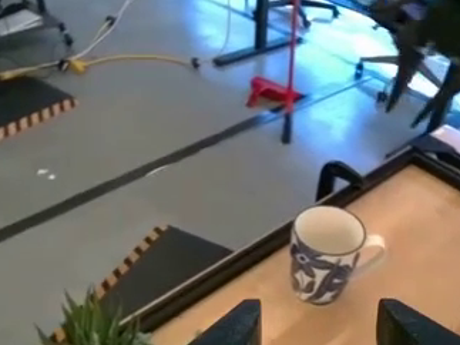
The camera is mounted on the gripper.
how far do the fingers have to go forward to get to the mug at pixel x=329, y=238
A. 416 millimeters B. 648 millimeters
A
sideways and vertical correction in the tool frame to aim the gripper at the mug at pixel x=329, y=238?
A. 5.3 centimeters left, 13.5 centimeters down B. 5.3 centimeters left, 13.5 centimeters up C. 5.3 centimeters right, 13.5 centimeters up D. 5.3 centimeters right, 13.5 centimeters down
D
